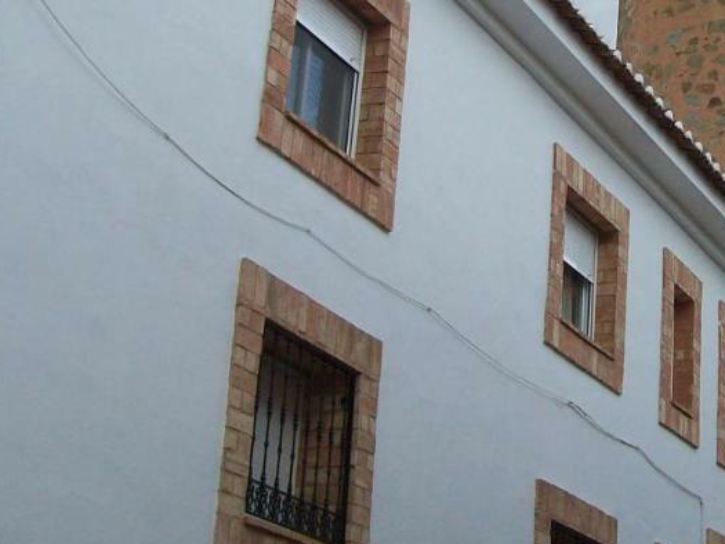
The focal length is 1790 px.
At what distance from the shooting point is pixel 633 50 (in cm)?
2059

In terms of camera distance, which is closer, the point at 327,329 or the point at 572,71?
the point at 327,329

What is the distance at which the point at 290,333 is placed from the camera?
9918mm

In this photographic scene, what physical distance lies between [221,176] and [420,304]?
2183 mm

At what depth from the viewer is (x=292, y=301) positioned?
9864 mm

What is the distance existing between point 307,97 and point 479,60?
208cm

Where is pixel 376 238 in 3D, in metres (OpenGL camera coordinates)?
(0.08, 0.20, -10.74)

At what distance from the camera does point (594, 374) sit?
13.4m

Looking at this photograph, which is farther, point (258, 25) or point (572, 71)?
point (572, 71)

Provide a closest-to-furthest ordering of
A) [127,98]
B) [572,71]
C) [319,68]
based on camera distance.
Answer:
1. [127,98]
2. [319,68]
3. [572,71]

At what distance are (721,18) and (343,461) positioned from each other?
11185 mm

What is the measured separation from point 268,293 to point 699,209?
6668 millimetres

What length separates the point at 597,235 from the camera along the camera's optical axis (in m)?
14.1

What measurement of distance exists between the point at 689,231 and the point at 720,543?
270 centimetres

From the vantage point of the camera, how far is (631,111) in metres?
13.7

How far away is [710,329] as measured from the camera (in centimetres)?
1583

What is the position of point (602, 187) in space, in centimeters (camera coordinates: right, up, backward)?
(188, 66, -1392)

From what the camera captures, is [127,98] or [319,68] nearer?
[127,98]

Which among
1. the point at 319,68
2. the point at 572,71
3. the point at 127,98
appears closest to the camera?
the point at 127,98

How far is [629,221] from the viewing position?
14.3 meters

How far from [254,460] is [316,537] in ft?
2.05

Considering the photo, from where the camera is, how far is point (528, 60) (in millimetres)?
12842

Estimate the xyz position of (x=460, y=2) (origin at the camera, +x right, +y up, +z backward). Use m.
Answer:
(0.66, 1.83, -12.03)
